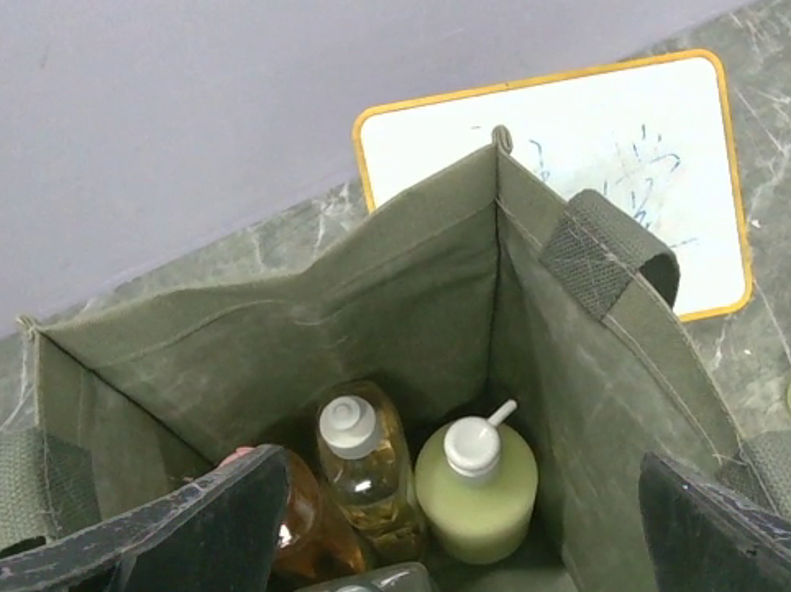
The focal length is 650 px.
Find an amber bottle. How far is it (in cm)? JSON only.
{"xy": [363, 479], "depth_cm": 36.0}
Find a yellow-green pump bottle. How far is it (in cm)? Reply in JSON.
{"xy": [478, 492], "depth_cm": 37.6}
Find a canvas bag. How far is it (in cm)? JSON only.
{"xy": [422, 314], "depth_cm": 34.7}
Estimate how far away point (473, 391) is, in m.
0.448
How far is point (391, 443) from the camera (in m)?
0.368
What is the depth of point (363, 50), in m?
0.547
